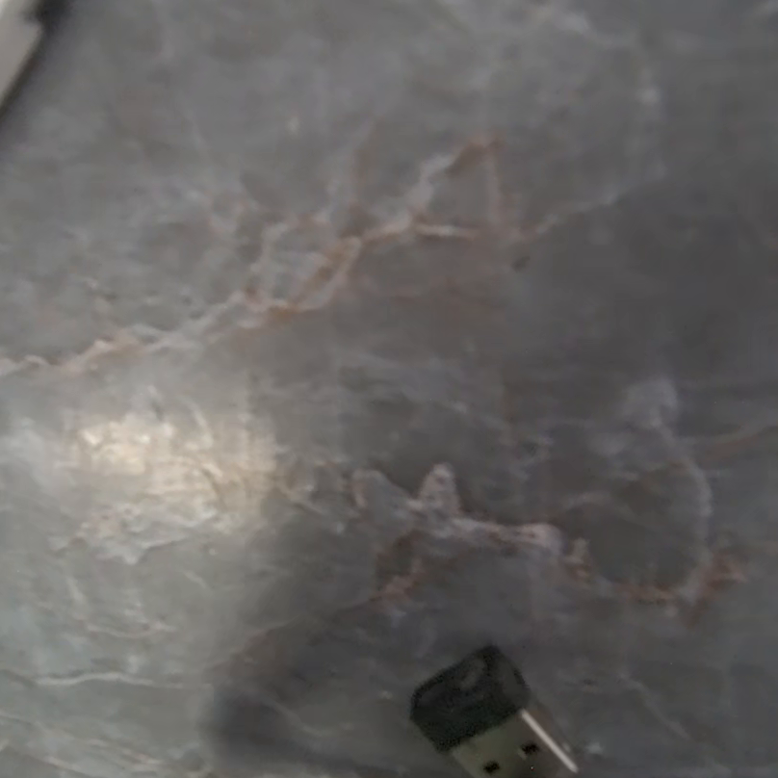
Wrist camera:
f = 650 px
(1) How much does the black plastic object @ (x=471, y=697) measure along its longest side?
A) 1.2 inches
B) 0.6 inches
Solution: B) 0.6 inches
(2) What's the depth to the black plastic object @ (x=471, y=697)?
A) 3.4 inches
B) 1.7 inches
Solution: A) 3.4 inches
